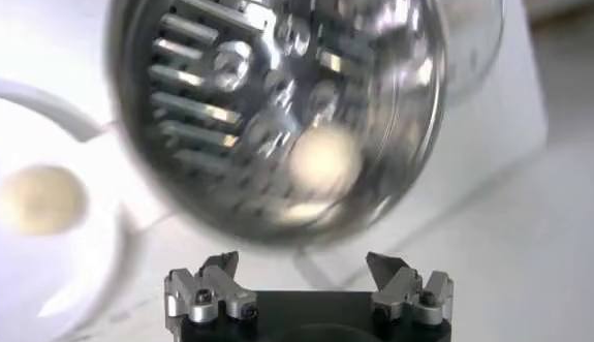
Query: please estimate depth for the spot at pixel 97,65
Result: 419 mm
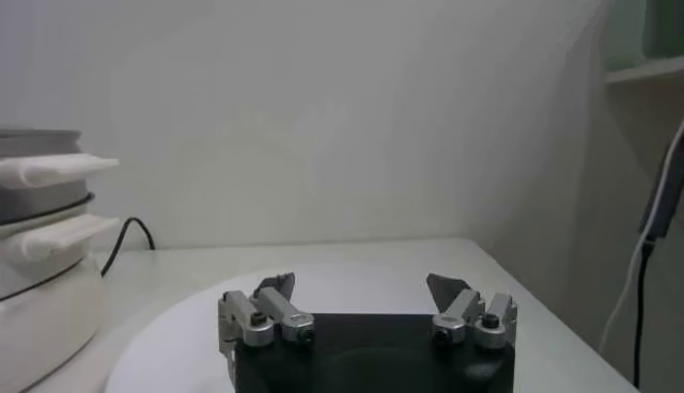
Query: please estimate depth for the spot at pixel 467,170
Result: 645 mm
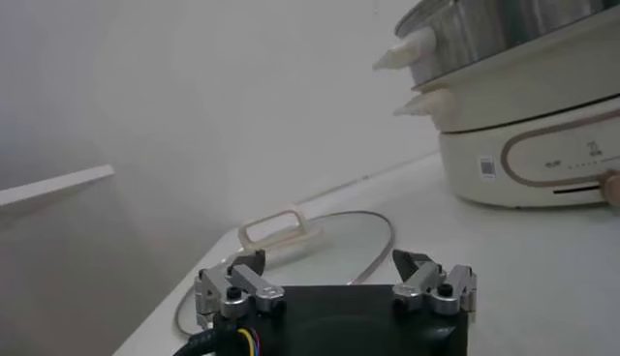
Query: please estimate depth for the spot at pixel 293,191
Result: 749 mm
